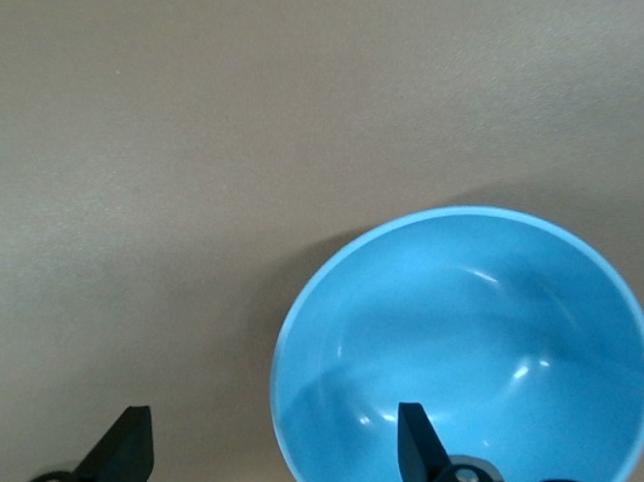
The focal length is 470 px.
Query: Depth estimate for the blue bowl at (467, 363), please.
1: 29.7 centimetres
2: 43.8 centimetres
3: 13.6 centimetres
4: 20.1 centimetres
Result: 4
Query: From where this photo was taken, how far away is the point at (558, 314)?
1: 18.8 centimetres
2: 13.0 centimetres
Result: 1
Query: What's the camera's distance to the point at (6, 35)?
1: 19.8 centimetres
2: 13.3 centimetres
Result: 1
